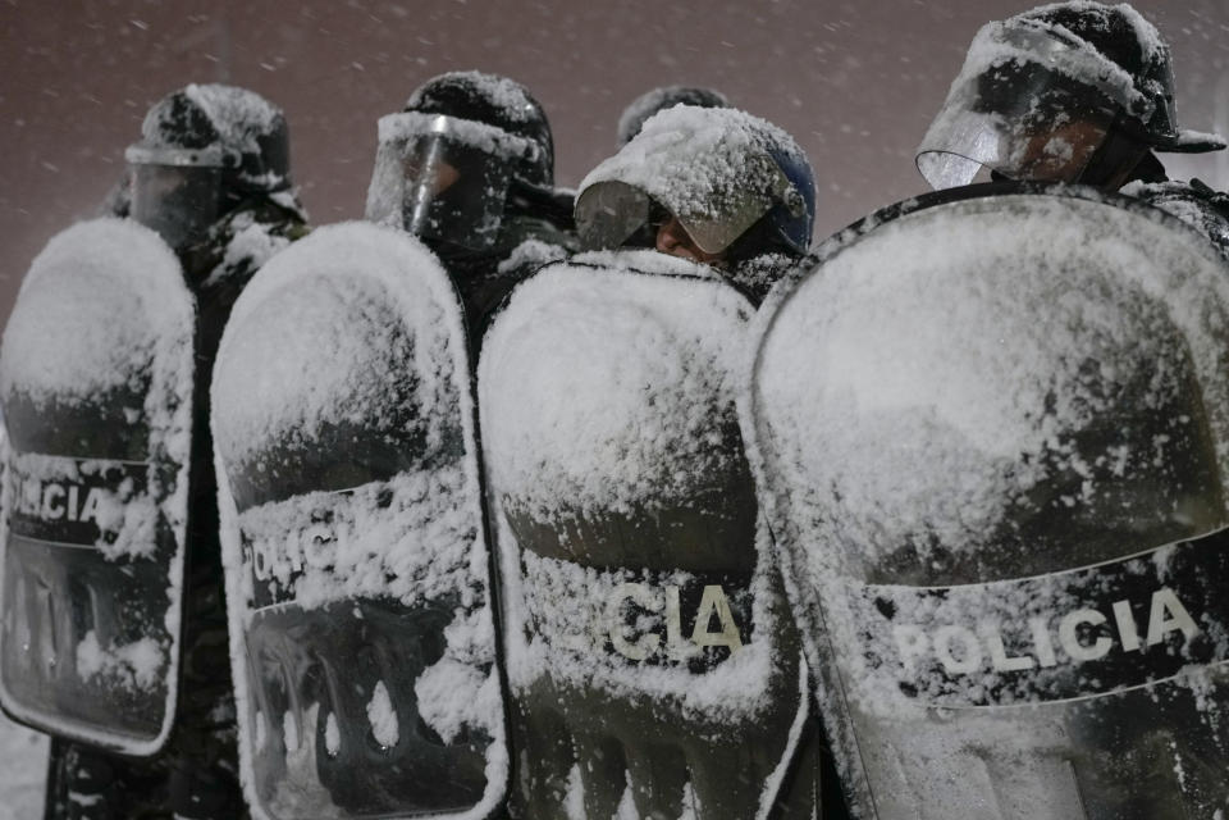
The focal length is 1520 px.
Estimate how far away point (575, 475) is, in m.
1.680
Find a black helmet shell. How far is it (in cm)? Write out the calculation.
Position in the image: (224, 131)
Edges: (154, 105), (289, 156)
Apparent span = sqrt((289 - 154)^2 + (156 - 105)^2) = 144 px
Physical span: about 26.3 cm
Distance from the camera = focal length * physical span / apparent span = 1520 * 26.3 / 144 = 277.6 cm
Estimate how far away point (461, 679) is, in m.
1.937
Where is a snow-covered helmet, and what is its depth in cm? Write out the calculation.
Position in the image: (704, 185)
Edges: (581, 185), (814, 185)
Apparent span = 814 - 581 = 233 px
Physical span: about 29.4 cm
Distance from the camera = focal length * physical span / apparent span = 1520 * 29.4 / 233 = 191.8 cm
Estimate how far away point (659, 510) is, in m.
1.643
